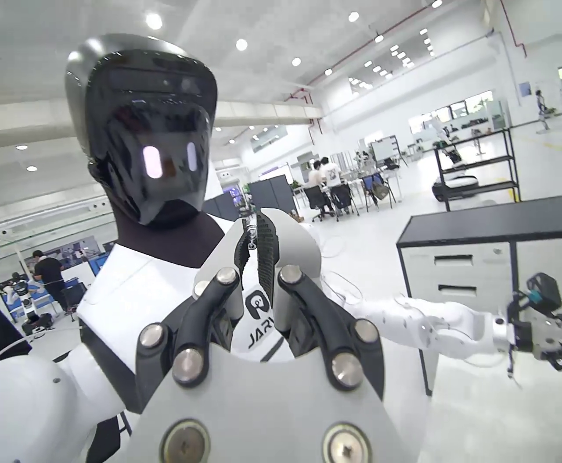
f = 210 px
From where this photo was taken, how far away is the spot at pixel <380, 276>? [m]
Roughly 2.312 metres.
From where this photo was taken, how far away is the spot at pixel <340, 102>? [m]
Roughly 6.523 metres.
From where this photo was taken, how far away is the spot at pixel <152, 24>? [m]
Roughly 2.999 metres.
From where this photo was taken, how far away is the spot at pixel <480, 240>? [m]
Roughly 0.657 metres.
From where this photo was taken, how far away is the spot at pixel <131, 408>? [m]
Roughly 0.233 metres.
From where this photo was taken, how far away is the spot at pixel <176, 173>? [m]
Roughly 0.273 metres.
